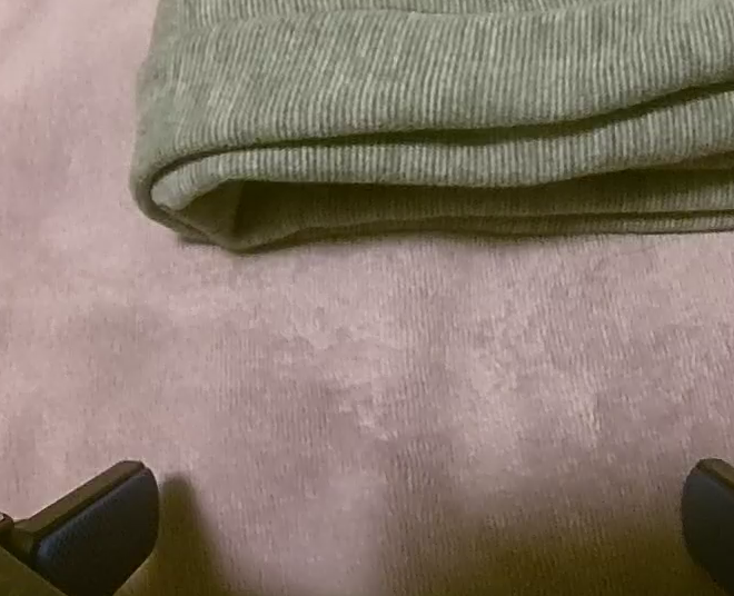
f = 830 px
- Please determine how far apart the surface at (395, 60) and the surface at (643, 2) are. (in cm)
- Looks like 4.6 centimeters.
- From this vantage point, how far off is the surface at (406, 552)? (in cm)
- The depth is 13.9 centimeters.
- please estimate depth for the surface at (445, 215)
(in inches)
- Looks like 6.4 inches.
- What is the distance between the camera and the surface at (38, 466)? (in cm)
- Close to 15.8 centimeters.
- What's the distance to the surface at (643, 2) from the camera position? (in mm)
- Maybe 137 millimeters.
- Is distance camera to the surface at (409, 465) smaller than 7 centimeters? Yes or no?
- no
